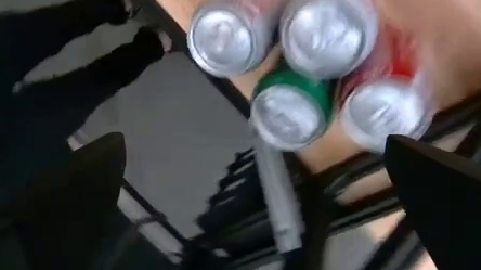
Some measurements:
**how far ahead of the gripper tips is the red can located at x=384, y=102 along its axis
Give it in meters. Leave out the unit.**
0.119

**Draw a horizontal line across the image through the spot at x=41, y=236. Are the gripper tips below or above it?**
Above

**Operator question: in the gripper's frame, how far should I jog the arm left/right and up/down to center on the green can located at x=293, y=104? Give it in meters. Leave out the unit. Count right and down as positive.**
(0.034, 0.047)

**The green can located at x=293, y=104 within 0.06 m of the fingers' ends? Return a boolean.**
False

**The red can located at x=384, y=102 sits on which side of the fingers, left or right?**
right

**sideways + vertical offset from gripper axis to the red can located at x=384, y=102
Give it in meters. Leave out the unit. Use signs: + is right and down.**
(0.091, 0.036)

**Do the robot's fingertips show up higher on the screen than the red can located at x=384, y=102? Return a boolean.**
False

